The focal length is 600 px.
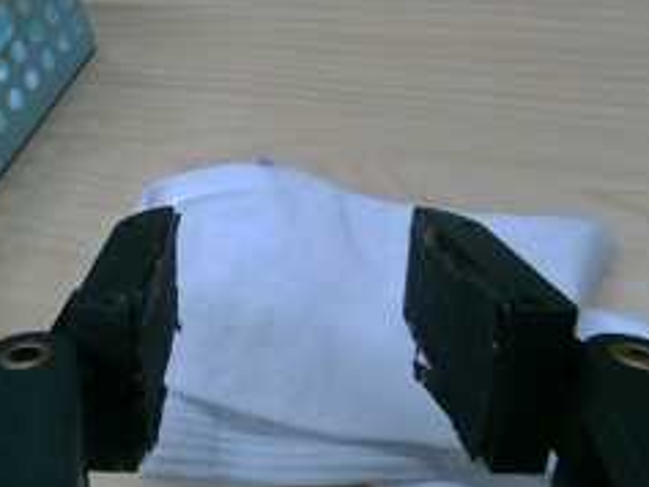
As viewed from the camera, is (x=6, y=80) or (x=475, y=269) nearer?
(x=475, y=269)

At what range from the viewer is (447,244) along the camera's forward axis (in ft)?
0.296

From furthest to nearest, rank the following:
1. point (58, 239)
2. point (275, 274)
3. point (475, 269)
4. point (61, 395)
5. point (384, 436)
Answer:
point (58, 239) > point (275, 274) > point (384, 436) > point (475, 269) > point (61, 395)

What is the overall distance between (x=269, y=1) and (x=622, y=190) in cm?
20.2

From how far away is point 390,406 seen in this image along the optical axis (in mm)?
170

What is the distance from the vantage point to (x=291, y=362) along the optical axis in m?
0.177

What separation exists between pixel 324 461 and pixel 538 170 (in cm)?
13.6

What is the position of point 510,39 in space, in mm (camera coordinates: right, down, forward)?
(85, -95, 285)

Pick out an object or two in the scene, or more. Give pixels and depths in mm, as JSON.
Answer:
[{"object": "white socks", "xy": [277, 228], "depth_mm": 201}]

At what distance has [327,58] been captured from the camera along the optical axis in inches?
11.32

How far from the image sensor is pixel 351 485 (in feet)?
0.547

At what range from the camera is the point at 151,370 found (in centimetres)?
7.5

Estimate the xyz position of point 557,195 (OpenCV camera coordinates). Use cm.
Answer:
(8.2, -1.8, 22.6)

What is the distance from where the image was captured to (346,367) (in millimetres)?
176

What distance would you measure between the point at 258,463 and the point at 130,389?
0.103m

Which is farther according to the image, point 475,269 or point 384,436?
point 384,436

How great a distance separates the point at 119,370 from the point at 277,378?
10.8 cm

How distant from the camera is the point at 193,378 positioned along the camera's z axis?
17.5cm
